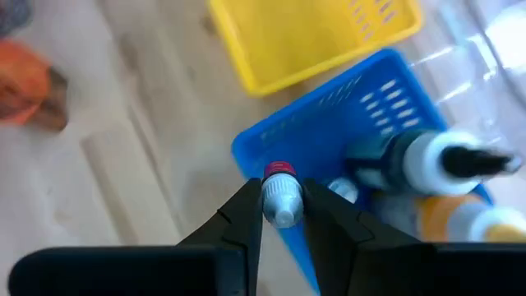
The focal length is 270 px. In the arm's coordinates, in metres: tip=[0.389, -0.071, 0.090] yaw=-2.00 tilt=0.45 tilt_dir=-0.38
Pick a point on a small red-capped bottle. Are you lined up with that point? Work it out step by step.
Small red-capped bottle: at (280, 197)
Where the gripper would land: (286, 192)
Offset right in the picture ≈ -0.003 m
Offset up in the picture ≈ 0.000 m
Picture right, in the arm's axes = (cos(yaw), sin(yaw)) = (cos(-2.00), sin(-2.00)) = (-0.416, -0.909)
Picture up, in the arm's axes = (-sin(yaw), cos(yaw)) = (0.909, -0.416)
Move = offset right * picture right + offset up * picture up = -0.003 * (-0.416, -0.909) + 0.000 * (0.909, -0.416) = (0.001, 0.003) m
Target = tip + move = (0.389, -0.071) + (0.001, 0.003) = (0.390, -0.068) m
Length of the move = sqrt(0.001^2 + 0.003^2) = 0.003 m
Lined up (within 0.02 m)? 0.003 < 0.02, so yes
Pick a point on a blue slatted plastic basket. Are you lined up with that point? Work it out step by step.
Blue slatted plastic basket: at (345, 123)
Where the gripper would land: (286, 192)
Offset right in the picture ≈ 0.053 m
Offset up in the picture ≈ 0.045 m
Picture right, in the arm's axes = (cos(yaw), sin(yaw)) = (cos(-2.00), sin(-2.00)) = (-0.416, -0.909)
Picture up, in the arm's axes = (-sin(yaw), cos(yaw)) = (0.909, -0.416)
Move = offset right * picture right + offset up * picture up = 0.053 * (-0.416, -0.909) + 0.045 * (0.909, -0.416) = (0.019, -0.067) m
Target = tip + move = (0.389, -0.071) + (0.019, -0.067) = (0.408, -0.138) m
Length of the move = sqrt(0.019^2 + (-0.067)^2) = 0.070 m
Lined up (within 0.02 m)? 0.070 >= 0.02, so no
